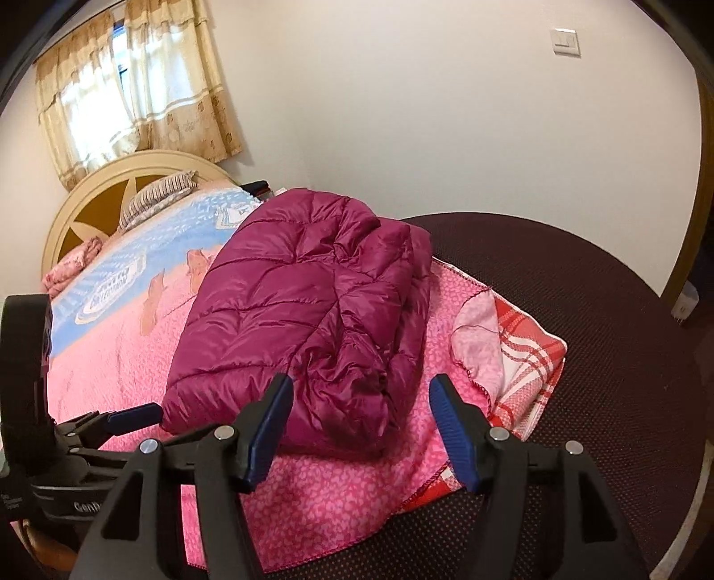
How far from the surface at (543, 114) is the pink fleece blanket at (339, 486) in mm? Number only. 888
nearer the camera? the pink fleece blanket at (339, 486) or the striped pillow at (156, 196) pink fleece blanket
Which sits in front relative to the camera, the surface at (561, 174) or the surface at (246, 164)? surface at (561, 174)
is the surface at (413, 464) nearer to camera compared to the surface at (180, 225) Yes
